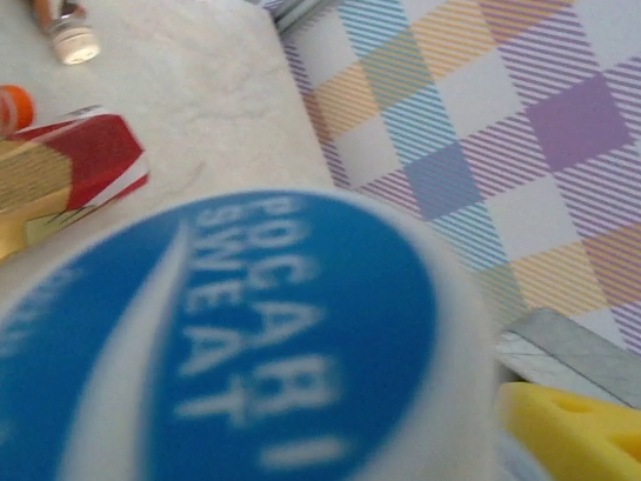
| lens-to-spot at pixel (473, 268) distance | 25.6 inches |
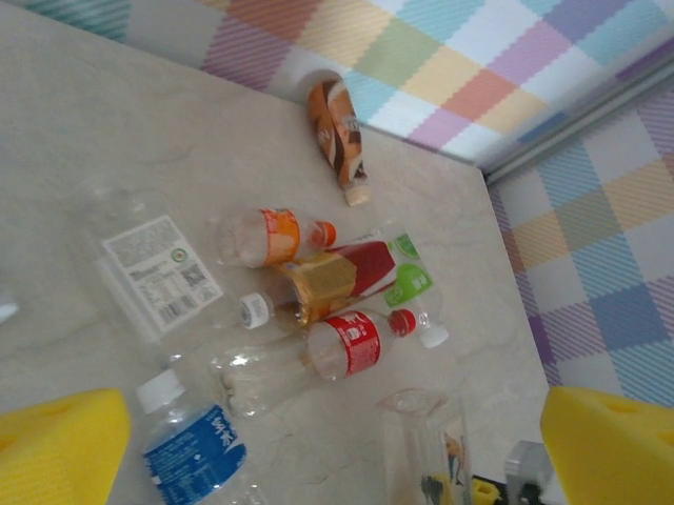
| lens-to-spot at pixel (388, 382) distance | 18.9 inches |
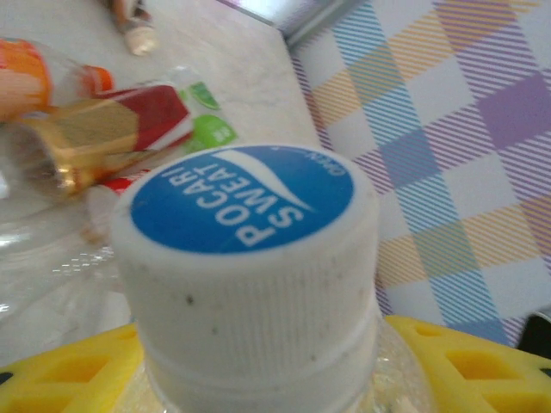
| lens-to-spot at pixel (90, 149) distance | 9.7 inches |
